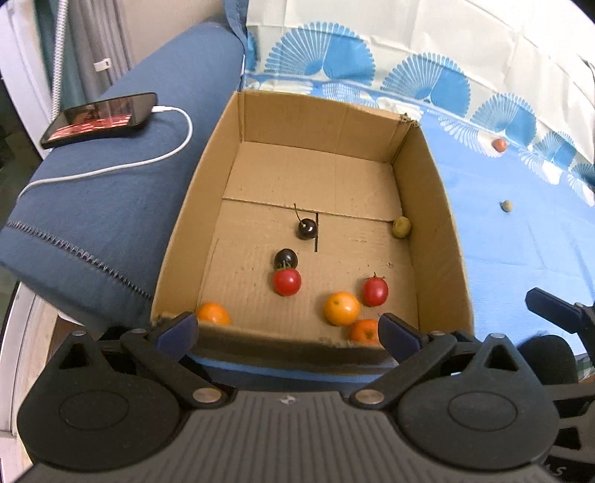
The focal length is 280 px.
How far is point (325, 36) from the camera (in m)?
0.509
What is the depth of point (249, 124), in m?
0.407
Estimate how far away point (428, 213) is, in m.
0.319
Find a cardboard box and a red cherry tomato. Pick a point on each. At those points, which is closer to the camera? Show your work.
Cardboard box: at (356, 168), depth ≈ 43.2 cm
Red cherry tomato: at (286, 281), depth ≈ 29.9 cm
Compare the depths: 29.9 < 43.2
Closer: red cherry tomato
